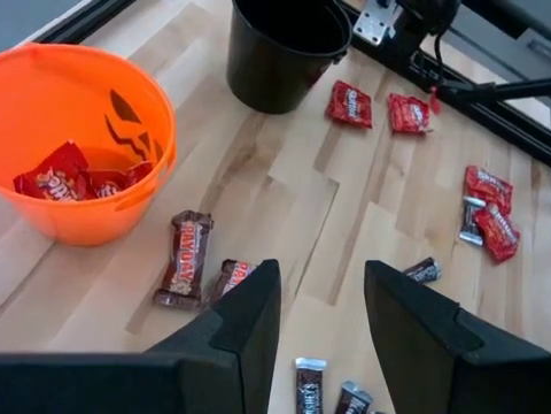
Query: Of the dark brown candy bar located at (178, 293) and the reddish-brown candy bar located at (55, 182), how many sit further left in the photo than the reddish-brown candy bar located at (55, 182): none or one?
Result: None
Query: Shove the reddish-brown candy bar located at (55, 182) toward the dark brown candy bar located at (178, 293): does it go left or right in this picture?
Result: Right
